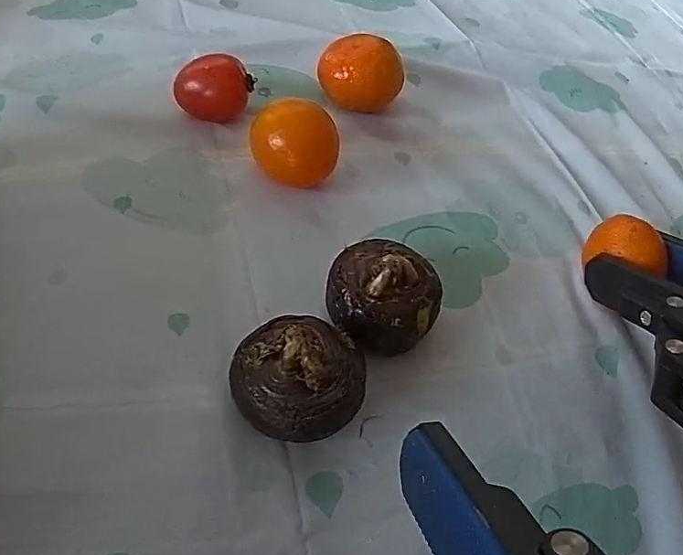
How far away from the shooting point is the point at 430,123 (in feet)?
0.889

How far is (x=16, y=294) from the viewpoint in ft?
0.575

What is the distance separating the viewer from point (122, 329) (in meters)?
0.177

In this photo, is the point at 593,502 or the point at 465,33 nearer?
the point at 593,502

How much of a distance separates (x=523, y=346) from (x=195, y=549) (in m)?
0.134

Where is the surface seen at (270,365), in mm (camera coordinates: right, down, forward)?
(-20, 25, 157)

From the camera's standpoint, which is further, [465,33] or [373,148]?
[465,33]

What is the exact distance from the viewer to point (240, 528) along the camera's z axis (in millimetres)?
148

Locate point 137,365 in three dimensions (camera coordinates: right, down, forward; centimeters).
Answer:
(-6.4, 2.9, 17.0)

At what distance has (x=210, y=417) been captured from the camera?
165 mm

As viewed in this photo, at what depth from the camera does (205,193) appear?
21.8cm

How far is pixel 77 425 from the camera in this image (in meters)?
0.154

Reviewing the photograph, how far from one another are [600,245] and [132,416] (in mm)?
181

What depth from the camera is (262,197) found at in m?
0.222

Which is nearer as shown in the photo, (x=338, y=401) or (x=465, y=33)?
(x=338, y=401)

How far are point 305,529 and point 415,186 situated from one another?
0.488ft

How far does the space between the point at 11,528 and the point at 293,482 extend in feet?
0.278

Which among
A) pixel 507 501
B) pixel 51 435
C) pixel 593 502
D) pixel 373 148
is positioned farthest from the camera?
pixel 373 148

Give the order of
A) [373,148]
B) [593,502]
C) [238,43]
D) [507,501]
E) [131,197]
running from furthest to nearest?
[238,43] → [373,148] → [131,197] → [593,502] → [507,501]

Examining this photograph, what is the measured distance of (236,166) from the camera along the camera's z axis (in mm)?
230

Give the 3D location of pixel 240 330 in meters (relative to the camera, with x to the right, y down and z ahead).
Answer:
(-0.034, 0.018, 0.185)

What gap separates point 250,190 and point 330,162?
3.5 cm
